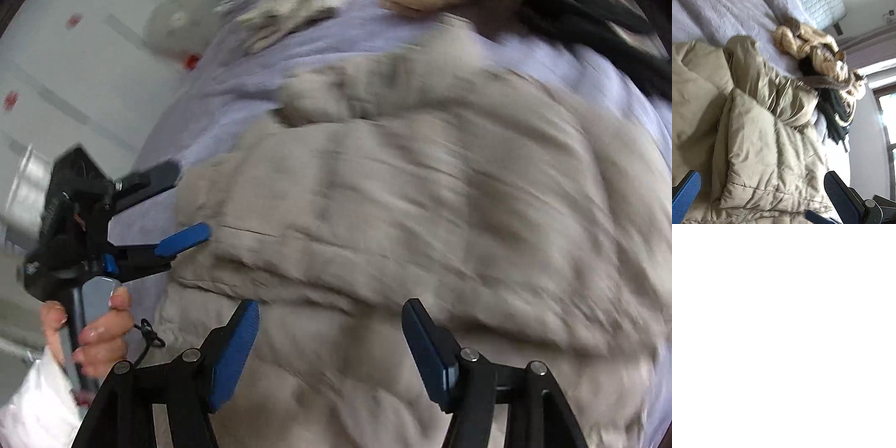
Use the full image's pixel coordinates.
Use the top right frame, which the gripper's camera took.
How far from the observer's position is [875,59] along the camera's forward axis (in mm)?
1323

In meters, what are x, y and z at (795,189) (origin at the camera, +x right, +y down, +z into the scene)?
(0.020, 0.118, 0.203)

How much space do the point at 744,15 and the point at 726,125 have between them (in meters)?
0.38

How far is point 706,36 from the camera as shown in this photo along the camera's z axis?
0.22 m

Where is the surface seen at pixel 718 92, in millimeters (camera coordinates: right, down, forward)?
(-76, -24, 159)

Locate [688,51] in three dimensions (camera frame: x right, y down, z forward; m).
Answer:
(-0.112, -0.078, 0.142)

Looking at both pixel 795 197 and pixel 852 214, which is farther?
pixel 795 197

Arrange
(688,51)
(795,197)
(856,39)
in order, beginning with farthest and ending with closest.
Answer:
(856,39), (795,197), (688,51)

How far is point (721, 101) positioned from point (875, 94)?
1742 mm

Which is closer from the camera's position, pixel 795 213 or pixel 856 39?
pixel 795 213

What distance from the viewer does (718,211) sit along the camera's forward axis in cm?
11.7

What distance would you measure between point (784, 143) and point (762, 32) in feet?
1.16

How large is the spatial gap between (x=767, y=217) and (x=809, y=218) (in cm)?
6.5

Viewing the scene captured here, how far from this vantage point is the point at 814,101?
338 mm

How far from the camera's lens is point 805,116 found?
1.035ft

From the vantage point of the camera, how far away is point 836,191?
0.271 ft

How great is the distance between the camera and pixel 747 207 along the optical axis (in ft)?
0.45

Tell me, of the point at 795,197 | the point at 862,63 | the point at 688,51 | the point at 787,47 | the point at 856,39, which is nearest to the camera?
the point at 688,51

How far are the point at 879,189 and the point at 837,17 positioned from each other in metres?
1.76

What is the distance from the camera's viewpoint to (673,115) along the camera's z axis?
10.5cm

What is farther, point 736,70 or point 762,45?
point 762,45

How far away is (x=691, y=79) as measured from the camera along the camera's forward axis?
0.408ft

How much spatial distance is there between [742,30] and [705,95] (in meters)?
0.26
